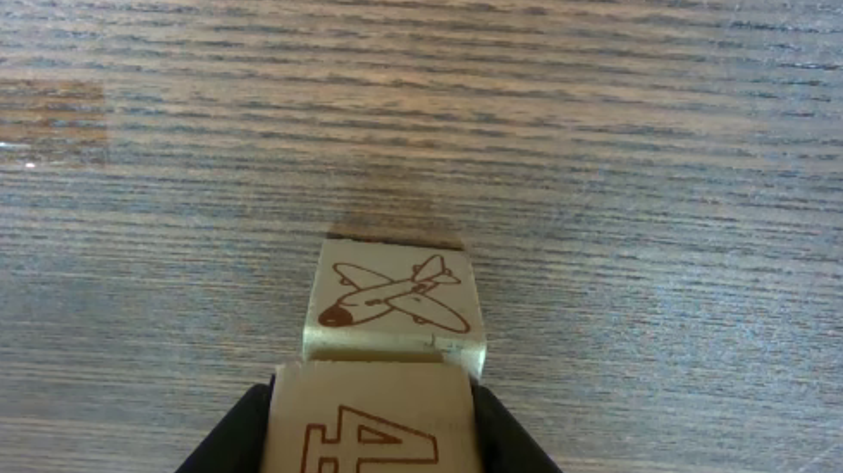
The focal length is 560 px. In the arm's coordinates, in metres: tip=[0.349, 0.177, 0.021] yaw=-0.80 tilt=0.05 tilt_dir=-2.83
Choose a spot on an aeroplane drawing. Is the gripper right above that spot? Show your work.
Aeroplane drawing: pixel (384, 294)
Going straight down, the gripper lands at: (376, 300)
Offset right in the image: about 0.002 m
Offset up in the image: about 0.015 m
Image right, in the arm's axes = (cos(yaw), sin(yaw)) = (cos(-0.80), sin(-0.80)) = (0.697, -0.717)
Image up, in the arm's axes = (-sin(yaw), cos(yaw)) = (0.717, 0.697)
Move = offset right * image right + offset up * image up = 0.002 * (0.697, -0.717) + 0.015 * (0.717, 0.697) = (0.012, 0.009) m
Goal = tip + move = (0.349, 0.177) + (0.012, 0.009) = (0.361, 0.186) m
Distance to move = sqrt(0.012^2 + 0.009^2) = 0.015 m
Lined up (within 0.02 m)? 0.015 < 0.02, so yes
